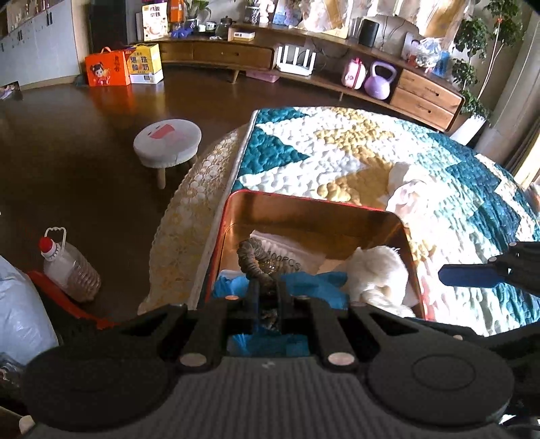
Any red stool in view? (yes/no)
no
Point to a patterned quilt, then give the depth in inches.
(338, 152), 16.0 in
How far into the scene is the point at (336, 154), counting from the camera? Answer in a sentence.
The point at (336, 154) sits about 15.9 in away.
